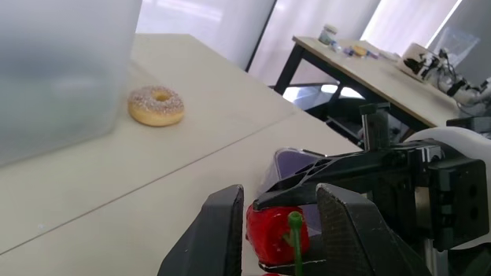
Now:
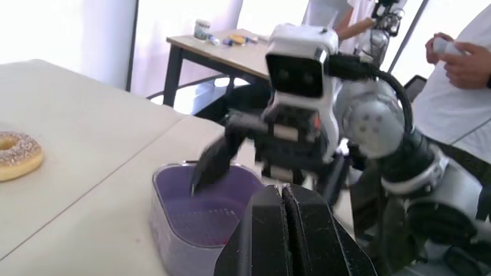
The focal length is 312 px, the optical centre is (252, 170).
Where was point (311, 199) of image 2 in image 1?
on the gripper
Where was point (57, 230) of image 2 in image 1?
[185, 176]
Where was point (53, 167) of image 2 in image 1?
[188, 125]
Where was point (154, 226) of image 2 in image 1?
hidden
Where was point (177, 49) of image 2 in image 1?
[300, 48]
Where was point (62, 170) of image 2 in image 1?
[195, 129]
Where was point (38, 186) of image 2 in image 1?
[176, 137]
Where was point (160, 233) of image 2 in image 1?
hidden
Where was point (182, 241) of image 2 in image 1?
hidden
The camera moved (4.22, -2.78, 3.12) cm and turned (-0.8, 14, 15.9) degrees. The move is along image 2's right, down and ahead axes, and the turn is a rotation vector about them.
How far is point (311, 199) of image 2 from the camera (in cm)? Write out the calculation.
Match in image 1: it moves with the camera, so can't triangulate
Depth by eye ≈ 7.7 cm
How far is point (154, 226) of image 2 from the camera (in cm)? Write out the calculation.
Match in image 1: hidden, so can't triangulate
Depth by eye ≈ 36.0 cm
